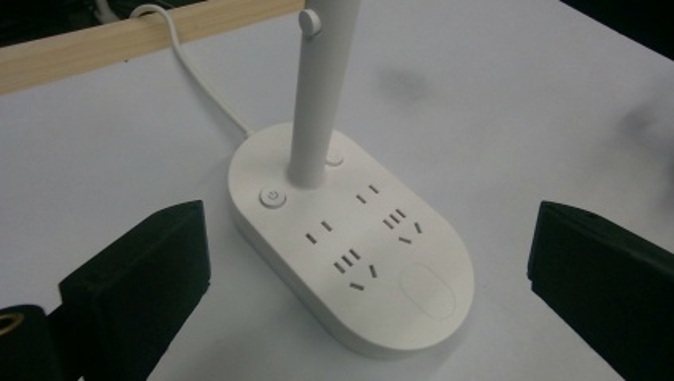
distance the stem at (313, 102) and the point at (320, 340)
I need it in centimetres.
13.5 centimetres.
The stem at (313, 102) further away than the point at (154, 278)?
Yes.
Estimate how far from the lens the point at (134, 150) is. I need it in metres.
0.255 metres.
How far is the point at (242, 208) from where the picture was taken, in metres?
0.208 metres.
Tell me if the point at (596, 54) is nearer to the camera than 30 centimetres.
No.
